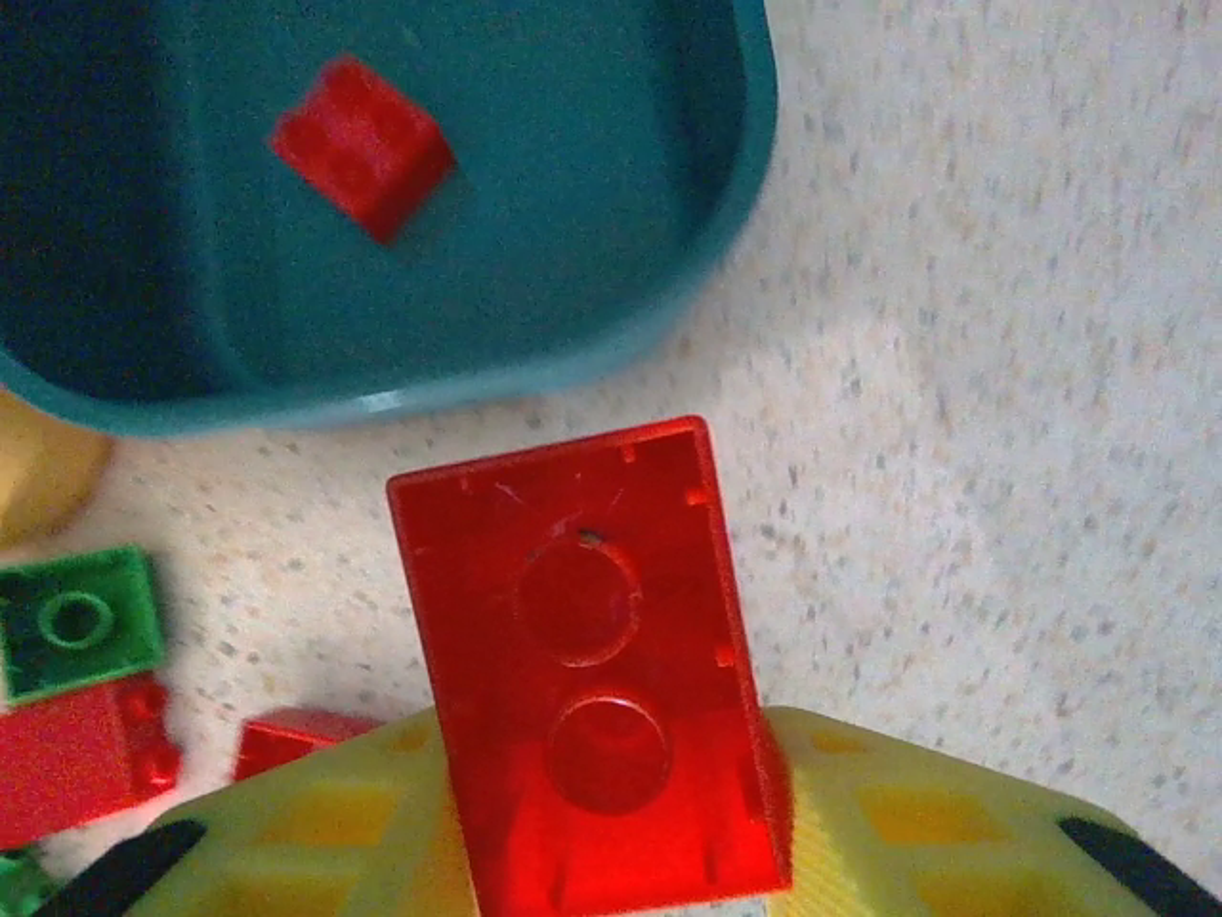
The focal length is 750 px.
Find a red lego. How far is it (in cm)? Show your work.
Position in the image: (617, 772)
Edges: (440, 715), (744, 648)
Size in pixels = √((744 - 440)² + (715 - 648)²) = 311 px
True size ≈ 3.0 cm
Distance from the camera = focal length × true size / size in pixels = 750 × 3.0 / 311 = 7.2 cm
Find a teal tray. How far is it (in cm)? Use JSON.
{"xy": [188, 291], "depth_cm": 20.0}
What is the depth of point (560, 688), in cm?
7.2
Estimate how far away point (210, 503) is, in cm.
20.1
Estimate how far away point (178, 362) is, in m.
0.189
